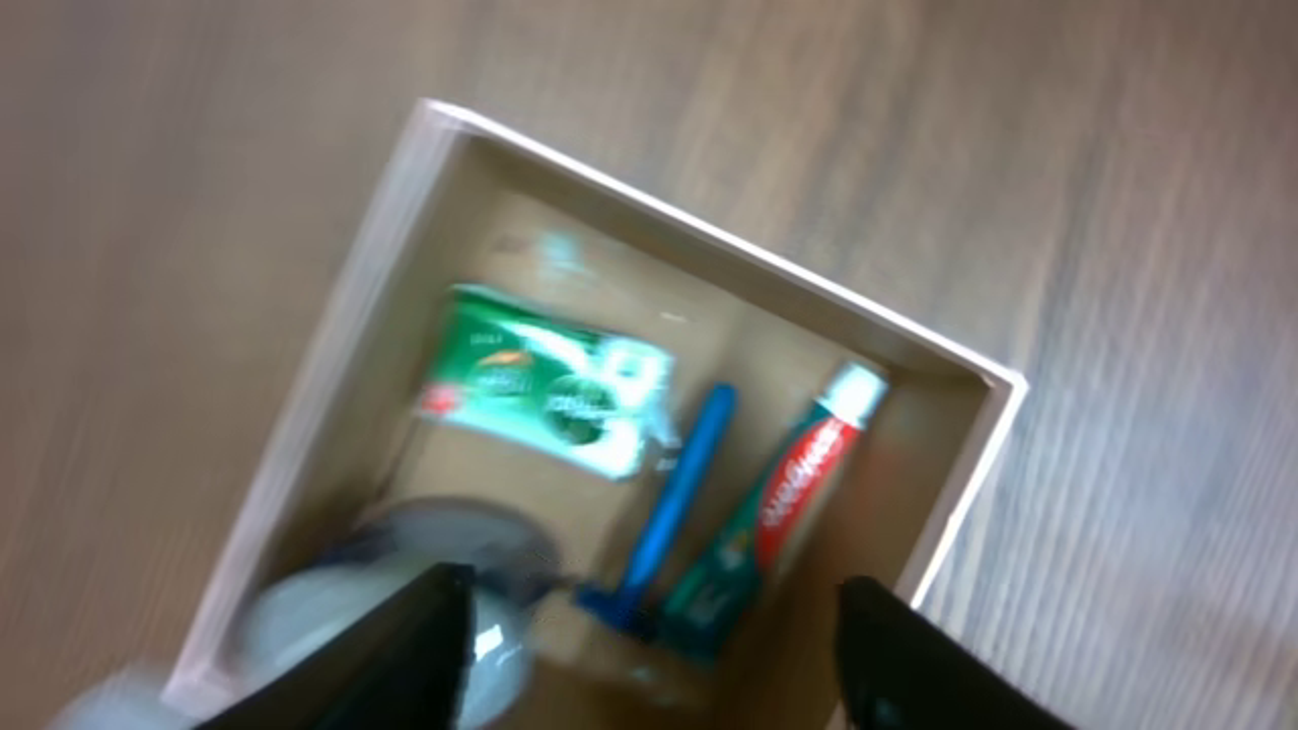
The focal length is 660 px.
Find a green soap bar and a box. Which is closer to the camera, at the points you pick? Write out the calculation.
Green soap bar: pixel (542, 382), depth ≈ 25.9 cm
Box: pixel (652, 274), depth ≈ 28.5 cm
Depths: 25.9 < 28.5
Answer: green soap bar
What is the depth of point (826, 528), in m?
0.280
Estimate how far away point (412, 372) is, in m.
0.258
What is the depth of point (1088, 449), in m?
0.292
